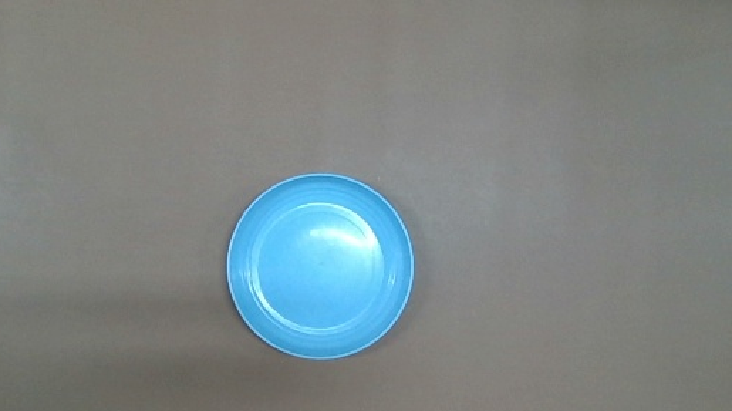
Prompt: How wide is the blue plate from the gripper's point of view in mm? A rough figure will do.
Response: ~197 mm

